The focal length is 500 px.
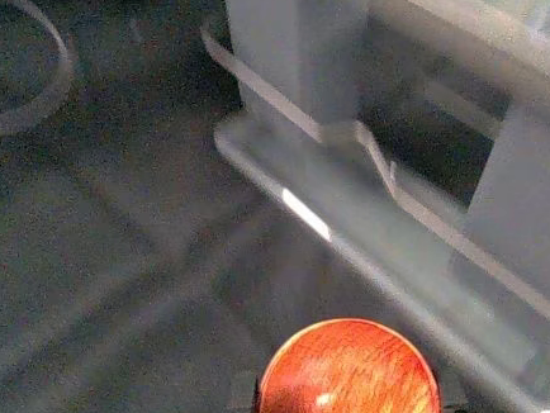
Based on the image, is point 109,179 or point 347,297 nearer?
point 347,297

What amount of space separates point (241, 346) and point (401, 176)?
135 millimetres

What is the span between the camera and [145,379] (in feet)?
0.77

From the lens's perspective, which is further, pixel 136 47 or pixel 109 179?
pixel 136 47

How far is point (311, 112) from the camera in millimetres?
239

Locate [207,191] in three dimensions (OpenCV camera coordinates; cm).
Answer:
(-3.9, -0.9, 29.8)

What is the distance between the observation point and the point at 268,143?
0.993 feet

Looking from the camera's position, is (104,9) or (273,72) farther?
(104,9)

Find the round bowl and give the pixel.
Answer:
(350, 406)

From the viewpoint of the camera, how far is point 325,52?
0.22 m

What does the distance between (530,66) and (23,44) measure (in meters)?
0.38

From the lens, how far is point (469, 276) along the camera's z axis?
0.20 m

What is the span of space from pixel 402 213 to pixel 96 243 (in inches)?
6.59

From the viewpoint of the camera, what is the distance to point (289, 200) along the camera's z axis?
0.28 metres

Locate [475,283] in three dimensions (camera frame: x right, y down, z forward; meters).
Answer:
(0.084, 0.032, 0.204)

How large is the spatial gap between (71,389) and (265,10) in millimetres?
193

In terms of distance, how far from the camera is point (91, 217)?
0.951 ft

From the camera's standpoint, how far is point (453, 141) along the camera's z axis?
30.8 cm
